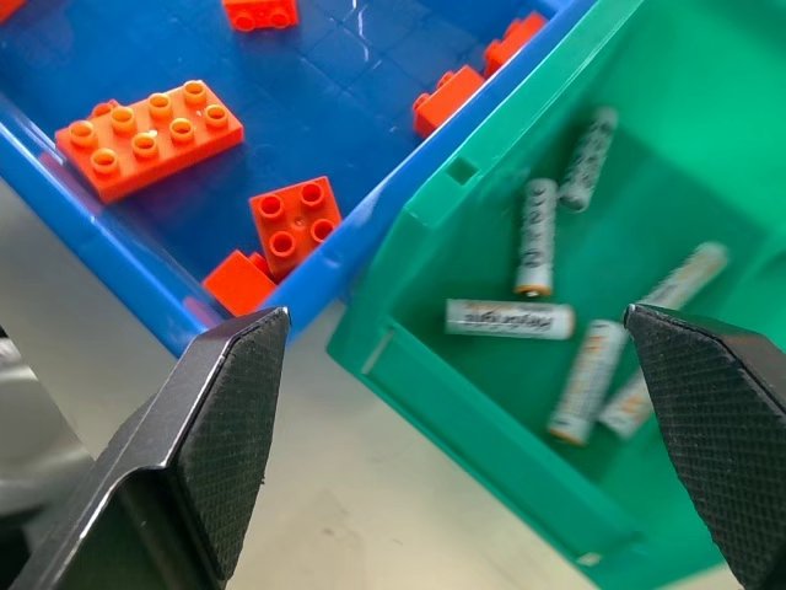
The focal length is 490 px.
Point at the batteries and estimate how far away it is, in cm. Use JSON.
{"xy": [510, 317], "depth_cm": 19.4}
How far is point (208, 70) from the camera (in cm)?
23.7
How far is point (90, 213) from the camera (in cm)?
16.3
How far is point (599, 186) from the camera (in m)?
0.228
